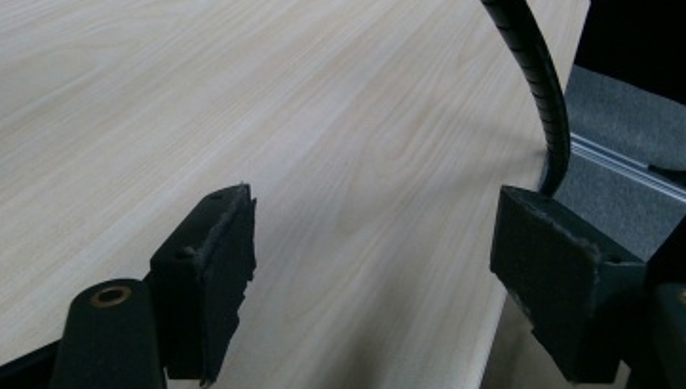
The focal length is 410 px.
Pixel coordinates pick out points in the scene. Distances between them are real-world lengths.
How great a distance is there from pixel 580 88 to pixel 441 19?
131.9cm

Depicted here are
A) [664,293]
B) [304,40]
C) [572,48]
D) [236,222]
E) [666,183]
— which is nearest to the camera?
[664,293]

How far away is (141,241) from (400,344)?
10.5 centimetres

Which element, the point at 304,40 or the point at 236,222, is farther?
the point at 304,40

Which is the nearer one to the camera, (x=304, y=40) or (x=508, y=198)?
(x=508, y=198)

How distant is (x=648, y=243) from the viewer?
1.01 m

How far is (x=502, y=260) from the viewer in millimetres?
99

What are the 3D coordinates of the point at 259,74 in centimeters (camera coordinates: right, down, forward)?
(-4.7, -6.8, 23.1)

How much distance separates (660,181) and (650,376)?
1.36 m

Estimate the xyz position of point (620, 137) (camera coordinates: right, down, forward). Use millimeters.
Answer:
(839, -173, 1246)

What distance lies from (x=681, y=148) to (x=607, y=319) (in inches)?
61.00

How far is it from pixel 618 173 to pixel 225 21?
1.22 metres

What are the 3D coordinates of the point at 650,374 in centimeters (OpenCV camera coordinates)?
(4.7, 2.8, 6.4)

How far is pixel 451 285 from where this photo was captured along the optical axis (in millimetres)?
166

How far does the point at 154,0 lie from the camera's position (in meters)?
0.26

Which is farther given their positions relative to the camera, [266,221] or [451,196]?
[451,196]

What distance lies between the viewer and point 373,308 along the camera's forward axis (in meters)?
0.16

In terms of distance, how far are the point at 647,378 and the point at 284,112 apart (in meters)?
0.18

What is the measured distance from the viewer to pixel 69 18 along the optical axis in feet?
0.78

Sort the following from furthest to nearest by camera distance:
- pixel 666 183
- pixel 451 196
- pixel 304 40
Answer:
pixel 666 183
pixel 304 40
pixel 451 196

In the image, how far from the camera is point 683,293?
66 millimetres

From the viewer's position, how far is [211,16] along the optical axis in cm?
26.0

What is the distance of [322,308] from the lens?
15.3 centimetres
